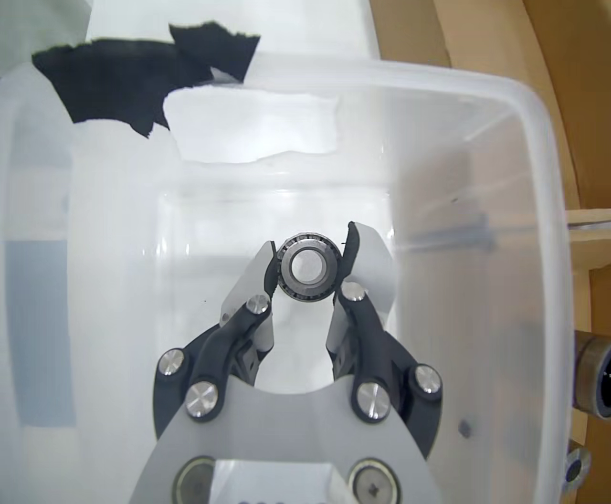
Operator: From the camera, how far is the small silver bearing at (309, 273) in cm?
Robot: 12.2 centimetres
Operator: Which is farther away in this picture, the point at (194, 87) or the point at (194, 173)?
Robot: the point at (194, 173)
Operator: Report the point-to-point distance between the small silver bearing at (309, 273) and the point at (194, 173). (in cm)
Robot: 10.6 centimetres
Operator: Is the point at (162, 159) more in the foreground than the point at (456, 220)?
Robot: no
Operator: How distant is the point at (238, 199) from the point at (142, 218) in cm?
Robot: 6.4 centimetres
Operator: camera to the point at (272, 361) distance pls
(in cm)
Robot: 15.3 centimetres
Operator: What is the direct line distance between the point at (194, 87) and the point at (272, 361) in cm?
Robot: 15.6 centimetres
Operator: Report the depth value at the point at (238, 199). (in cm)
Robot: 15.9 centimetres
